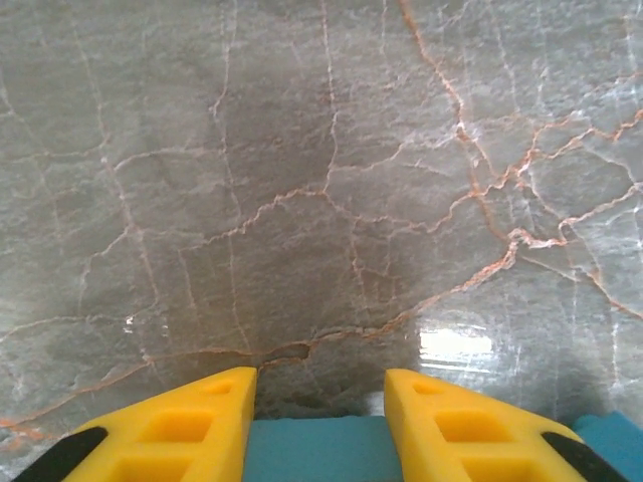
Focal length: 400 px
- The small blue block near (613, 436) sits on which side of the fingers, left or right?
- right
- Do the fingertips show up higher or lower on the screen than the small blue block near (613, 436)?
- higher
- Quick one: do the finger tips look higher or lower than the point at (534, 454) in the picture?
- higher
